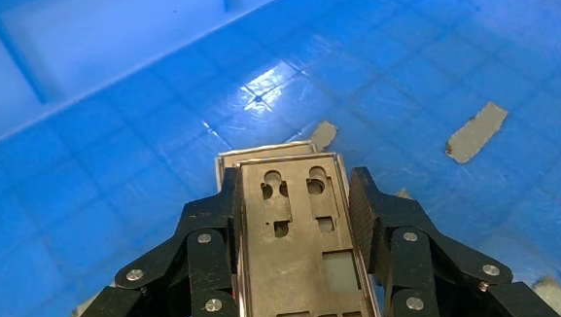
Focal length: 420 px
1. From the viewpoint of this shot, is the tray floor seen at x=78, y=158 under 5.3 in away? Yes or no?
no
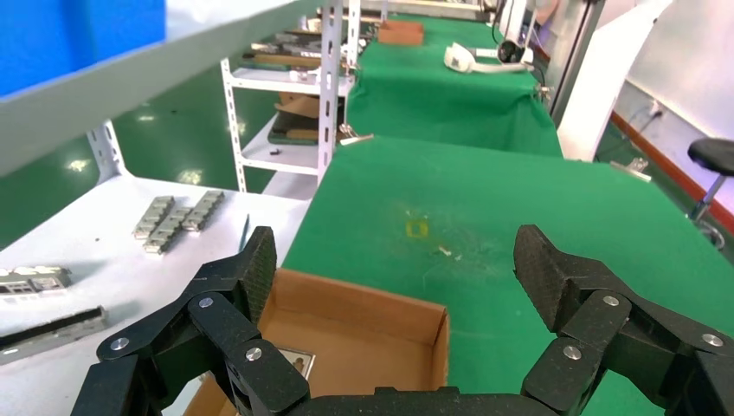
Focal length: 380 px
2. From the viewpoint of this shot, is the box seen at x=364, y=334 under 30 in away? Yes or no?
yes
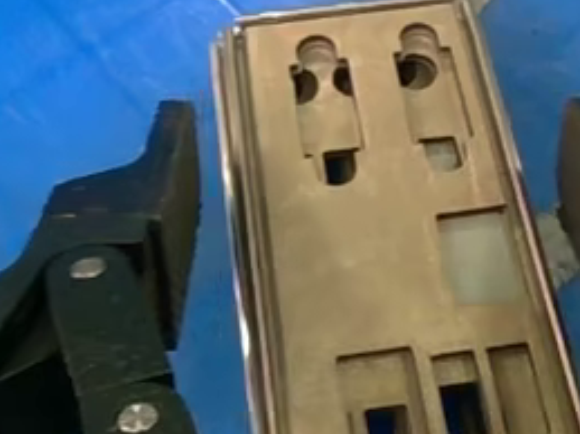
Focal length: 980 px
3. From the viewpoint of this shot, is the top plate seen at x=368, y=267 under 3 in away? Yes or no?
no
